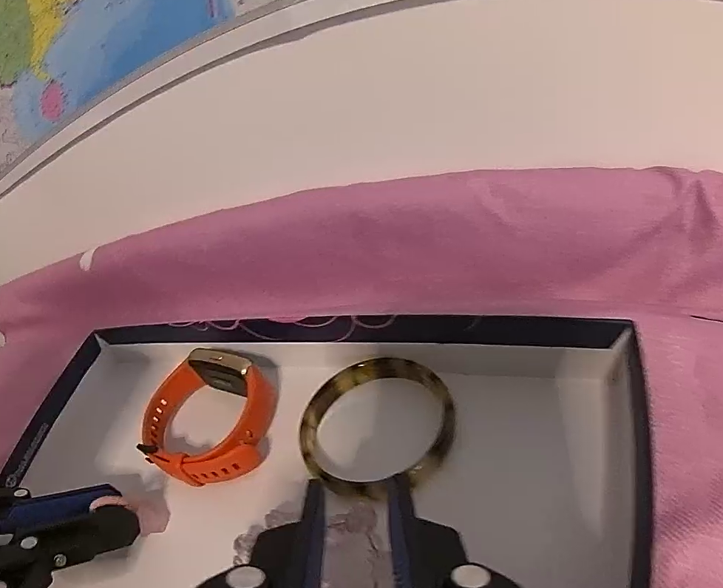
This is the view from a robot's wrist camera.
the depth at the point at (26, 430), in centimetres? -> Approximately 20.6 centimetres.
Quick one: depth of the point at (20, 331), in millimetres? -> Approximately 427 millimetres.
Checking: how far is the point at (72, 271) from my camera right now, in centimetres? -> Approximately 35.9 centimetres.
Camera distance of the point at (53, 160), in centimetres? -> Approximately 30.1 centimetres.
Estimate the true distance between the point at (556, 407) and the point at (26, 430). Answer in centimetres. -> Approximately 27.9 centimetres.
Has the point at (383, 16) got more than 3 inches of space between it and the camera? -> Yes.
